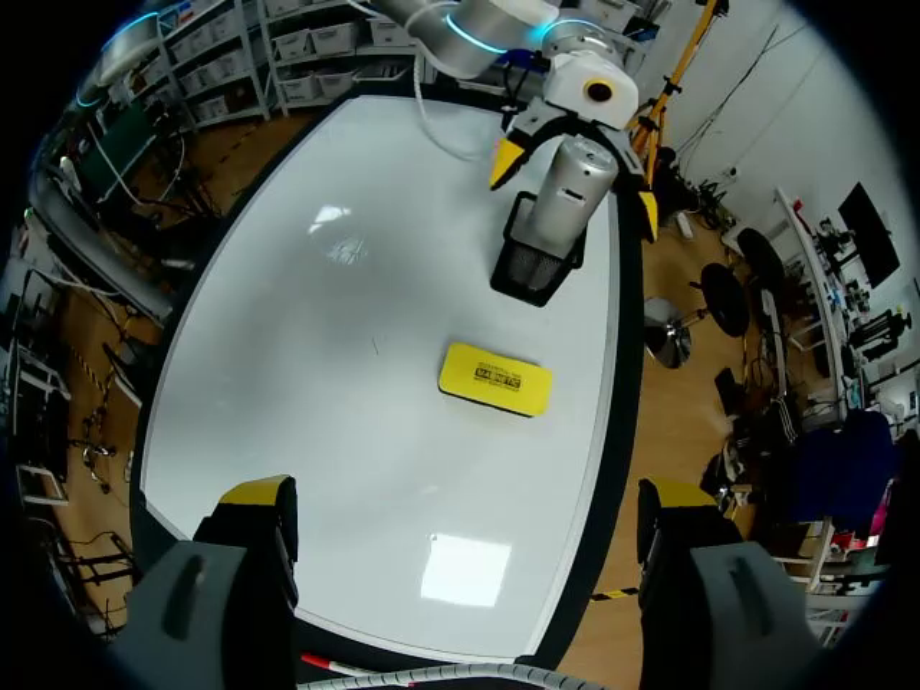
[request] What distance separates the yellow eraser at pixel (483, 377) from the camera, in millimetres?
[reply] Roughly 292mm.
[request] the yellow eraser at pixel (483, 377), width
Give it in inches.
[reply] Roughly 1.9in.
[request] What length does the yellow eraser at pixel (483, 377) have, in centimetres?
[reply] Roughly 10.7cm.
